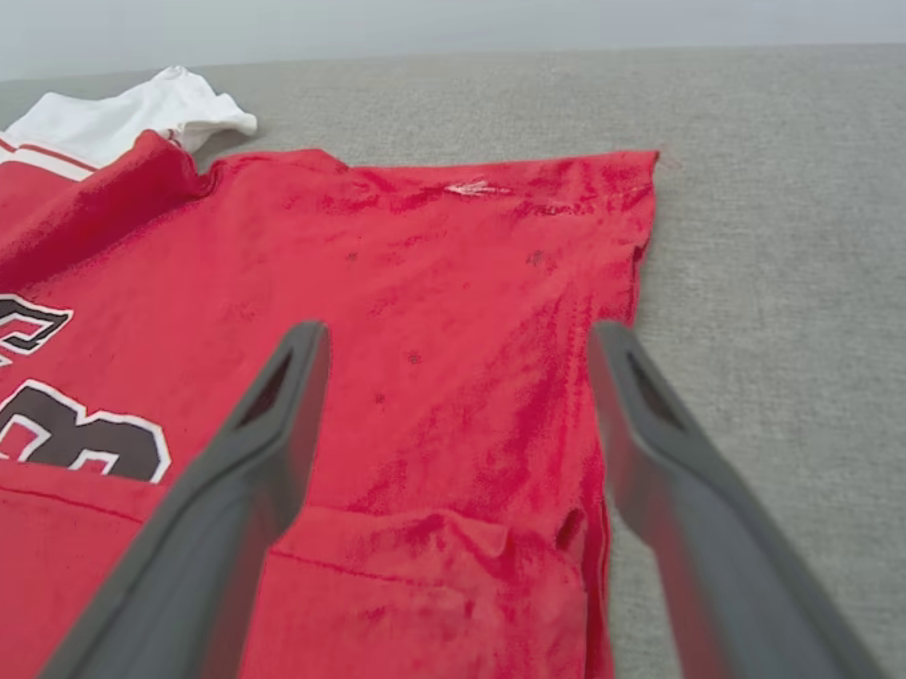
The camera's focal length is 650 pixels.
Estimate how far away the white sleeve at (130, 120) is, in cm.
35.8
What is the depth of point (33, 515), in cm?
19.7
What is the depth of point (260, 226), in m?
0.285
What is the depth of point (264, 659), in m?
0.164
